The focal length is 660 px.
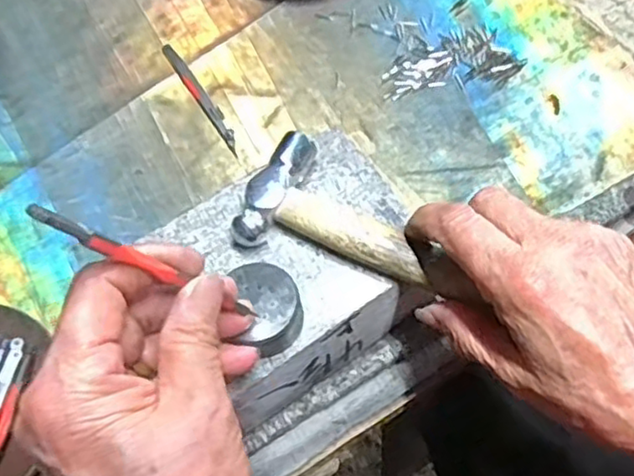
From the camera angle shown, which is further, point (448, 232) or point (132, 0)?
point (132, 0)

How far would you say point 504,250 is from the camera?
0.794 ft

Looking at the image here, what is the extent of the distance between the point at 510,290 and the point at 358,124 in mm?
217

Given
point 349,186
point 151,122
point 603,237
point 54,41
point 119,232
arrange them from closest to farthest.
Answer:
point 603,237 → point 349,186 → point 119,232 → point 151,122 → point 54,41

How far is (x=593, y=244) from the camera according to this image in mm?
243

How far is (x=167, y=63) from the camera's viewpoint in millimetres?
461

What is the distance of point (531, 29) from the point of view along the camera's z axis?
17.67 inches

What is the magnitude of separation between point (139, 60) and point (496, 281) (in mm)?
328

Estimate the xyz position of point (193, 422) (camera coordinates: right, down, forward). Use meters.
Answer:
(-0.039, 0.058, 0.209)

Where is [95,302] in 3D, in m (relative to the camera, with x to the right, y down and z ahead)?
(-0.072, 0.021, 0.217)

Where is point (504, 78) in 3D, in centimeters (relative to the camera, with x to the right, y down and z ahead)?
(12.5, -10.6, 43.4)

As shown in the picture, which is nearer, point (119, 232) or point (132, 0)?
point (119, 232)

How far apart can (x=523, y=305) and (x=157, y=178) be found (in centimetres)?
26.1

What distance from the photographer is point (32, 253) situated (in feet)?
1.30

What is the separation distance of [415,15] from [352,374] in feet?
0.88

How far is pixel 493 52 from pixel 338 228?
21.5 centimetres

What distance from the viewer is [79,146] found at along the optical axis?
17.18 inches

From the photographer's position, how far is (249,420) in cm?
32.3

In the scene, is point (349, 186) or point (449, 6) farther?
point (449, 6)

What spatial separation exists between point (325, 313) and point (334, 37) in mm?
241

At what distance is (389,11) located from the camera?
0.47m

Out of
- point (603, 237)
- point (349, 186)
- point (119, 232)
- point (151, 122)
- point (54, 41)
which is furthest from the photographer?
point (54, 41)

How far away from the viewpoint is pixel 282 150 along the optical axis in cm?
32.7
